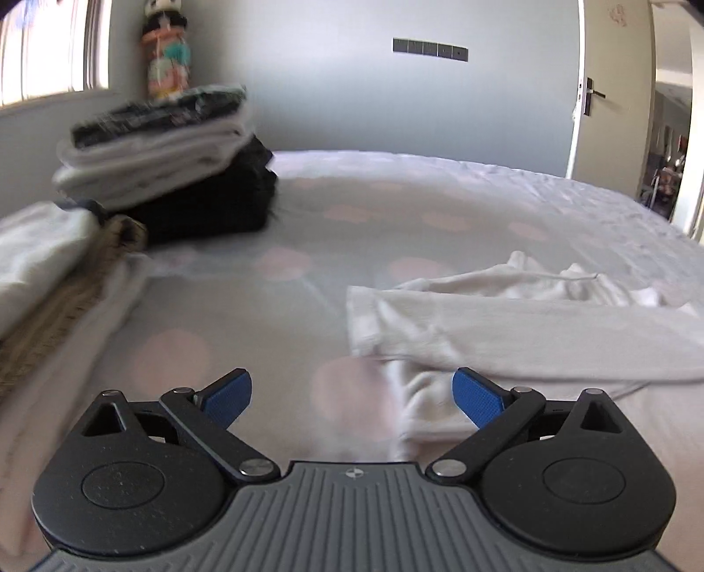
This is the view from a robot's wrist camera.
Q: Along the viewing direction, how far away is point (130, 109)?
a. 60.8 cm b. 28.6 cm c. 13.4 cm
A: b
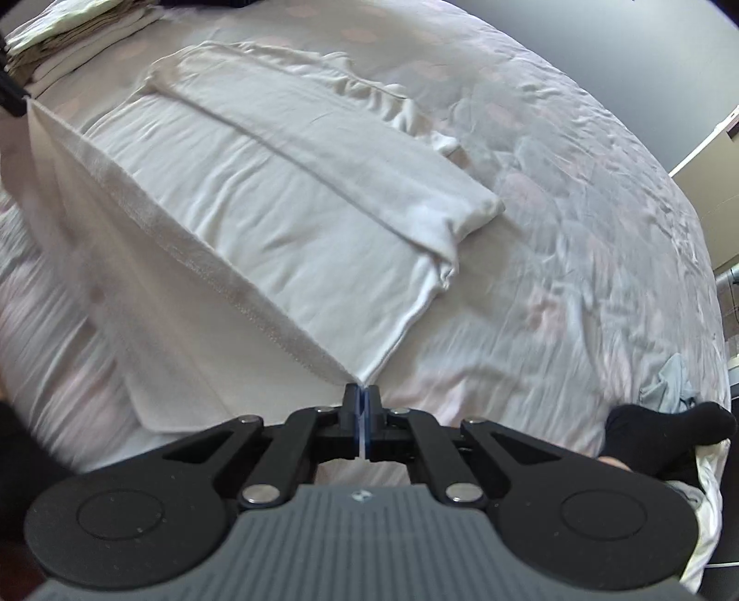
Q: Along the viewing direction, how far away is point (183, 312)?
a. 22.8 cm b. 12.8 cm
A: a
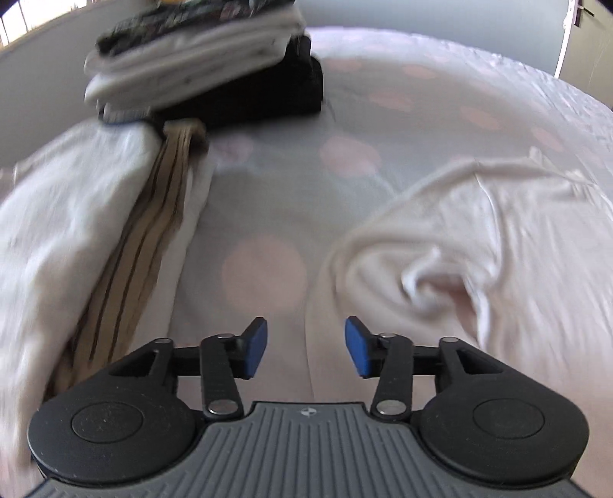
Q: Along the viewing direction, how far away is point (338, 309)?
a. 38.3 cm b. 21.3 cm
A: b
